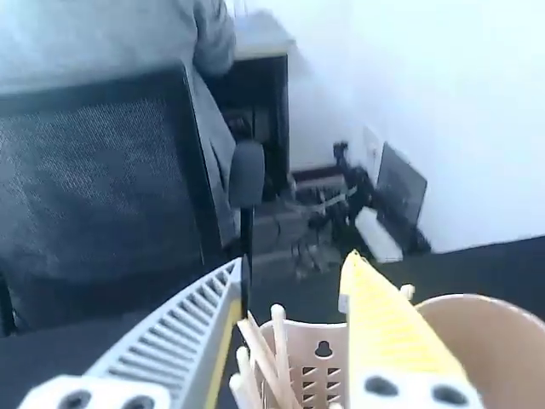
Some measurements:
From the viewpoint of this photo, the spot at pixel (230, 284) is 11 cm away.
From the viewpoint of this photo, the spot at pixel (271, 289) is 44 cm away.
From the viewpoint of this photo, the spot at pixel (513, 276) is 44 cm away.
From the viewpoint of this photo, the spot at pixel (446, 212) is 101 cm away.
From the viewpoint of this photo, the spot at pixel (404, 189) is 119 cm away.
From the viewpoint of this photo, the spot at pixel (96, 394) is 7 cm away.
